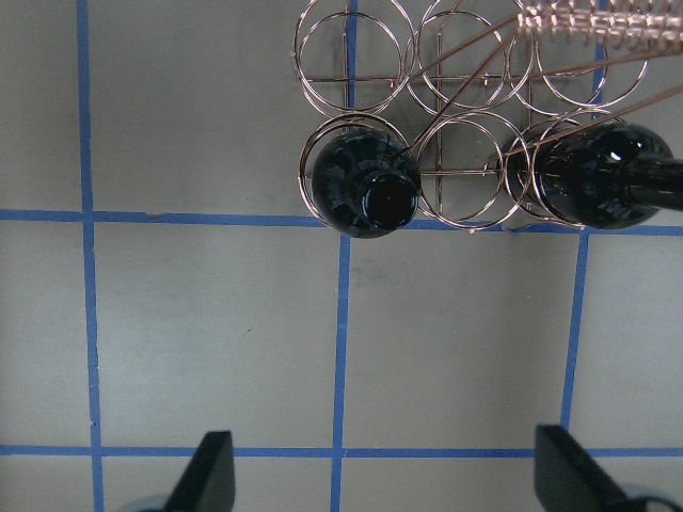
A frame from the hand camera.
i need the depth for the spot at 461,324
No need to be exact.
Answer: 50 cm
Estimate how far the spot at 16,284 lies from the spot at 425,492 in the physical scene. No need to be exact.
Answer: 46 cm
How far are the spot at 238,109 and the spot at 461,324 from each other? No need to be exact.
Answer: 30 cm
